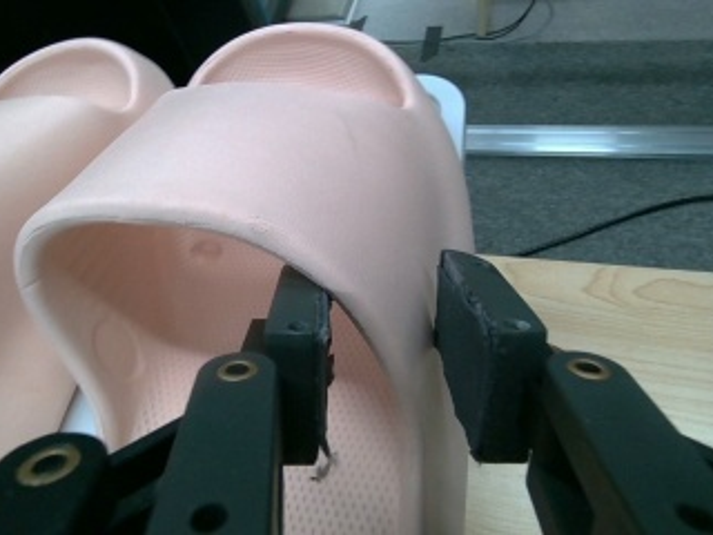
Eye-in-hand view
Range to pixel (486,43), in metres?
1.38 metres
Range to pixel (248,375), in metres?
0.07 metres
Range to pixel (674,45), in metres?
1.23 metres
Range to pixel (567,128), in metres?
1.18 metres
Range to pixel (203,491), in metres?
0.05 metres
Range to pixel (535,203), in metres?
1.10 metres
